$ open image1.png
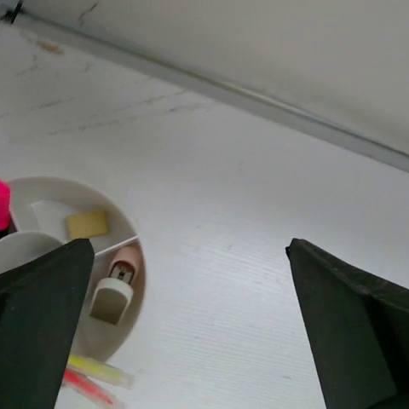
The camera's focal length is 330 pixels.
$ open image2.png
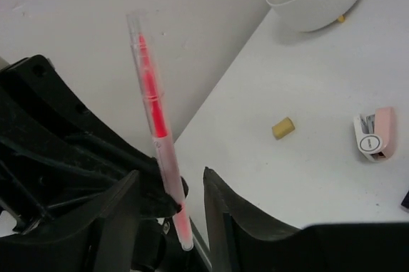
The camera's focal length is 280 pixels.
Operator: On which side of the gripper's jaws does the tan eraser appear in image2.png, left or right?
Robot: Right
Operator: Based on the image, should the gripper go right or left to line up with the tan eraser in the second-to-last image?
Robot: Left
